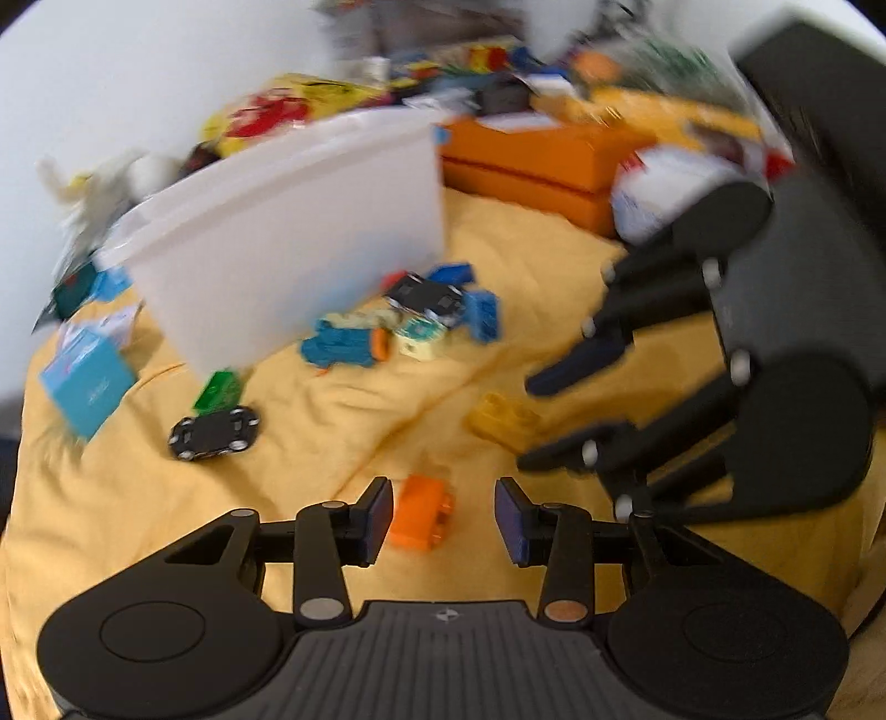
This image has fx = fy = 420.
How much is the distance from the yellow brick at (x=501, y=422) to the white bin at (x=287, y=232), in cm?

18.7 cm

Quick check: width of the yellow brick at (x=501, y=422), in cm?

3.6 cm

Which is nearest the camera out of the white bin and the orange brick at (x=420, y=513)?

The orange brick

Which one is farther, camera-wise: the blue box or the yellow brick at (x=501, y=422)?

The blue box

